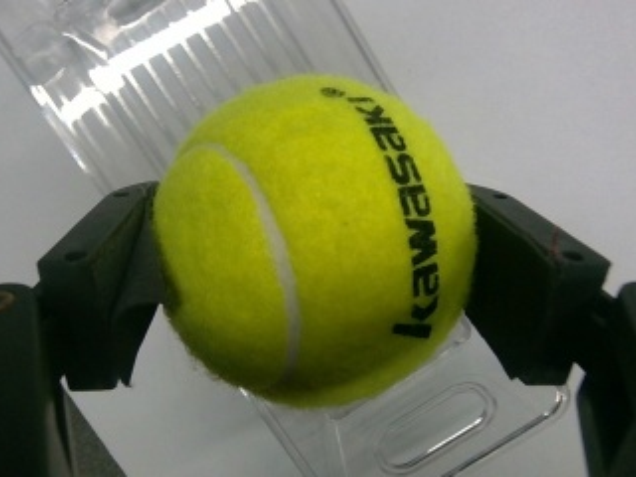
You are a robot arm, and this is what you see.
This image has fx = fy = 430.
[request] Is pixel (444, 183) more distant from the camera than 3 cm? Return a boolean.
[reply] True
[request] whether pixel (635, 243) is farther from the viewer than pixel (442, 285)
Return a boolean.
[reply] True
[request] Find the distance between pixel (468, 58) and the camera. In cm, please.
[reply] 21.5 cm.
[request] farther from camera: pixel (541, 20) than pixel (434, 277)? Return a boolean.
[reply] True
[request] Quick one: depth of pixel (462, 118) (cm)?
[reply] 21.9 cm.
